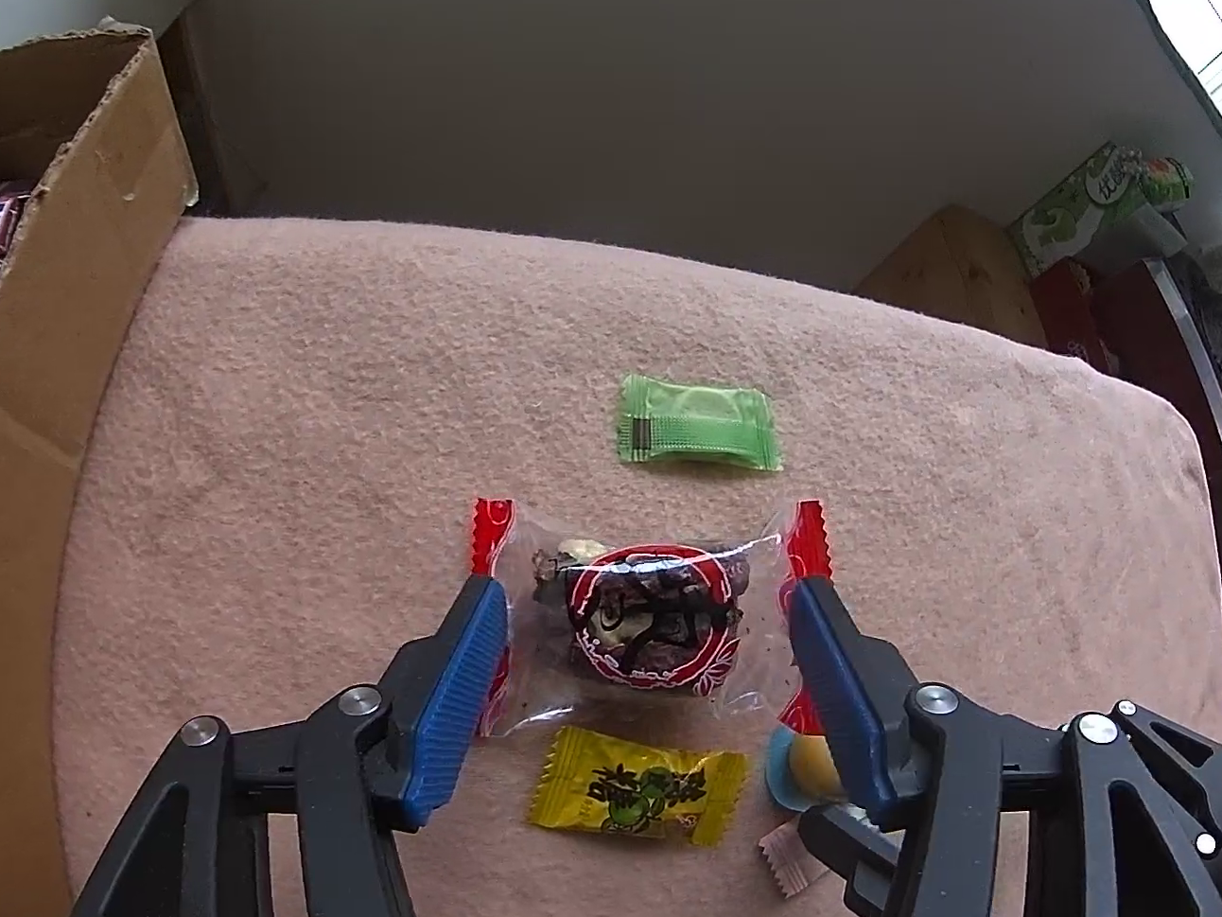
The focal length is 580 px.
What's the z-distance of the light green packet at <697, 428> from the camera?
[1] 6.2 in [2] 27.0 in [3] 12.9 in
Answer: 1
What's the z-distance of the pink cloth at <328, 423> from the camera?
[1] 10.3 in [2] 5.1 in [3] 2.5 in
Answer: 2
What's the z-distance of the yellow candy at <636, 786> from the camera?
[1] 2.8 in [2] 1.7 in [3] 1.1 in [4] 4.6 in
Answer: 4
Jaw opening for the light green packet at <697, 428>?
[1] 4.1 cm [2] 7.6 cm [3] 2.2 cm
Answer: 3
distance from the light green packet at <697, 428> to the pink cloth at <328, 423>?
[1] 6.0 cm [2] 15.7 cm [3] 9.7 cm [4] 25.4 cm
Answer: 3
